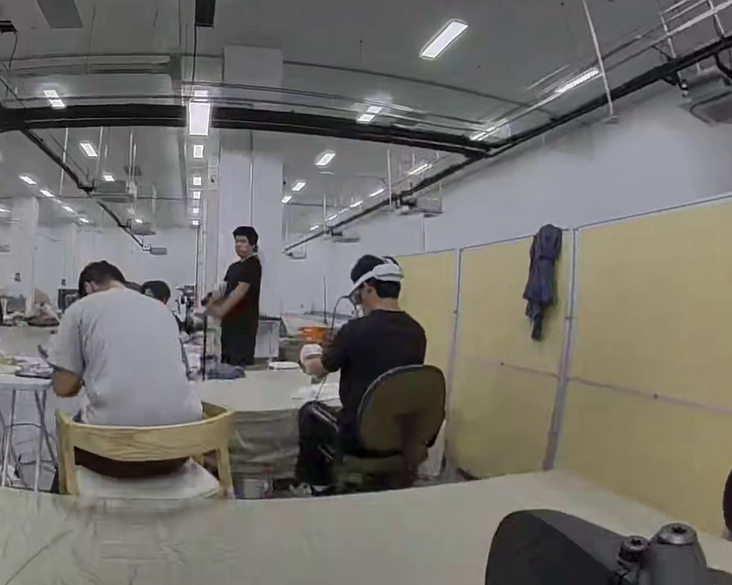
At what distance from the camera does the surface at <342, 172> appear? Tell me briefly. The surface at <342, 172> sits 8.77 meters from the camera.
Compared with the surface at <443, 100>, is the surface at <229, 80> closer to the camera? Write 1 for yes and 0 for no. 1
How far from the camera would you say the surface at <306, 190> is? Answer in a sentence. The distance between the lens and the surface at <306, 190> is 8.49 meters.
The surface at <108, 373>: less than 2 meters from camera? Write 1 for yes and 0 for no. 1
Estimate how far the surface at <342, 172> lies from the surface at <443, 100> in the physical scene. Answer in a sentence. Measured point to point, the surface at <443, 100> and the surface at <342, 172> are 2.55 meters apart.
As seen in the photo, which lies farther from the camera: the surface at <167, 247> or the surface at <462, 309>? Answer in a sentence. Of the two, the surface at <167, 247> and the surface at <462, 309>, the farther is the surface at <167, 247>.
